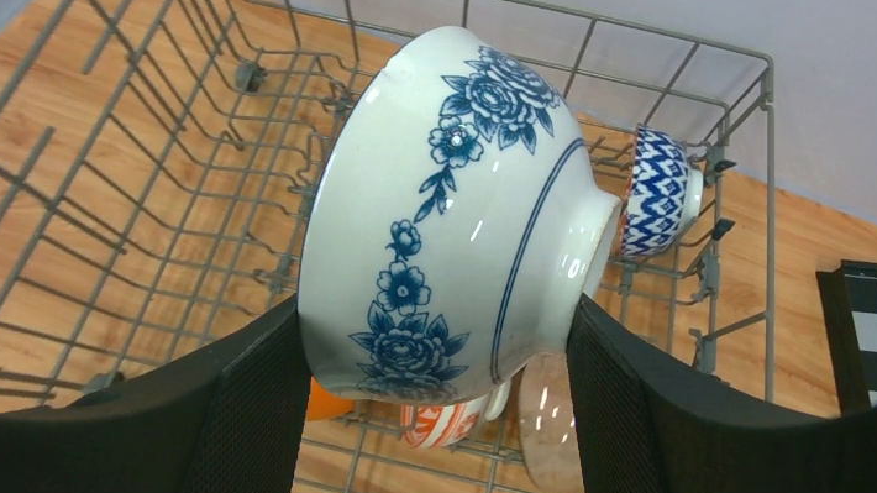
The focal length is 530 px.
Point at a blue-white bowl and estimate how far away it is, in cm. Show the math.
Position in the image: (663, 200)
Edges: (655, 253), (673, 140)
Apparent span = sqrt((673 - 655)^2 + (253 - 140)^2) = 114 px
True span ≈ 9.1 cm
Depth = focal length * true span / apparent span = 530 * 9.1 / 114 = 42.3 cm
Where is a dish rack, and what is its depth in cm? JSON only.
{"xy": [136, 151], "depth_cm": 54.9}
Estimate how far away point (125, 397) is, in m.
0.076
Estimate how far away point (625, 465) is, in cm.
8.9
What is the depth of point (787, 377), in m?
0.496
